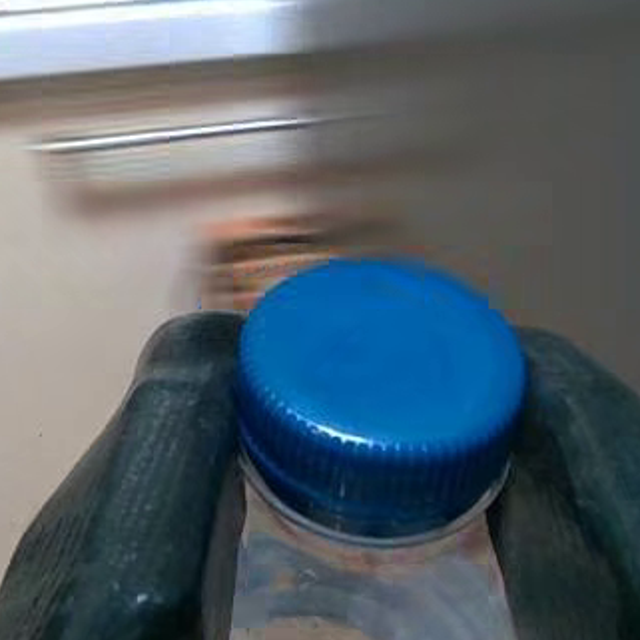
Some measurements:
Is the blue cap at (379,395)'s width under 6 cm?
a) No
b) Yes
b
